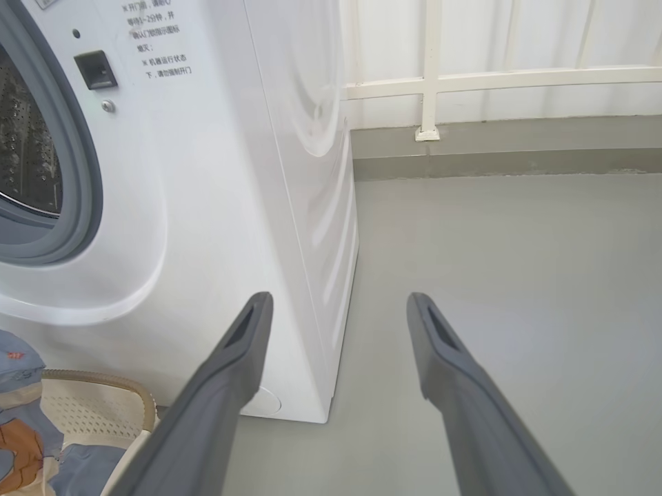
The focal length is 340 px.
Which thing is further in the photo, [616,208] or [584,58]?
[584,58]

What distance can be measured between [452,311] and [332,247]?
0.269m

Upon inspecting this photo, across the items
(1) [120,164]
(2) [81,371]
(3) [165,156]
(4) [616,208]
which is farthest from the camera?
(4) [616,208]

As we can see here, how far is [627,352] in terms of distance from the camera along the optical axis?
1.593 feet

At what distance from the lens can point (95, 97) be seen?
222 mm

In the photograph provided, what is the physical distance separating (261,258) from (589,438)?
463 mm

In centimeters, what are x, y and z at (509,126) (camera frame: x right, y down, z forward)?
(54.2, -36.8, 101.2)

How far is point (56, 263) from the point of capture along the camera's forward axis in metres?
0.349

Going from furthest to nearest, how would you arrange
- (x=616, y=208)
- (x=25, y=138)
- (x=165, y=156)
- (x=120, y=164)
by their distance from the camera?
(x=616, y=208)
(x=25, y=138)
(x=120, y=164)
(x=165, y=156)

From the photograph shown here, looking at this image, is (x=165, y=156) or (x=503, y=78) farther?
(x=503, y=78)

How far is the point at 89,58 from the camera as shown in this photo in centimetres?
20.5

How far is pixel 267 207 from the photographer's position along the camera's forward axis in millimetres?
246

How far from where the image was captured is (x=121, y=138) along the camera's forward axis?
0.238 meters

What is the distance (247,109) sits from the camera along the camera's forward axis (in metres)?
0.212

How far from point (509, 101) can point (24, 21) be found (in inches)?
44.40

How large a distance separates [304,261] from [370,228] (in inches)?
19.53

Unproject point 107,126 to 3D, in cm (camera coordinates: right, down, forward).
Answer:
(-15.9, -8.7, 23.5)

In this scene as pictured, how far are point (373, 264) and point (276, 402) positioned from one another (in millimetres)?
363

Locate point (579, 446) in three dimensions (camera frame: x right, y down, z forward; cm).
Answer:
(30.7, 24.5, 40.4)

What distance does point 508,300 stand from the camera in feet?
1.943

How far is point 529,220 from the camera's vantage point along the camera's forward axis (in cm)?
75.6

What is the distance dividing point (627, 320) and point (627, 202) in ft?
1.262
